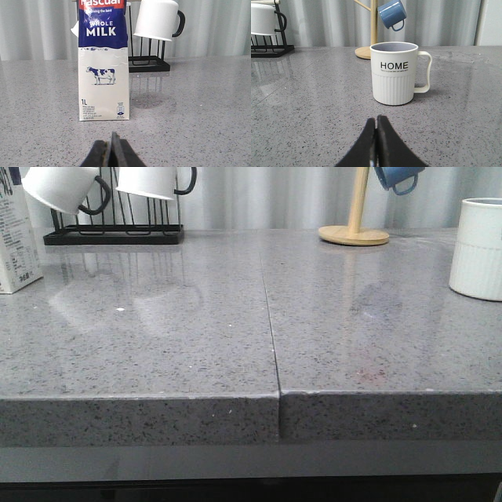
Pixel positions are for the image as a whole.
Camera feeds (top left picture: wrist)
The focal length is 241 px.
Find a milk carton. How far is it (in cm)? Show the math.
Position in the image: (103, 61)
Edges: (78, 56), (128, 55)
Apparent span = √((128 − 78)² + (56 − 55)²) = 50 px
Actual span ≈ 6.5 cm
Depth = focal length × actual span ÷ apparent span = 241 × 6.5 ÷ 50 = 31.3 cm
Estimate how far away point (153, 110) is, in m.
0.390
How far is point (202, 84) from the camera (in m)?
0.508
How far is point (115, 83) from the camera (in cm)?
33.3
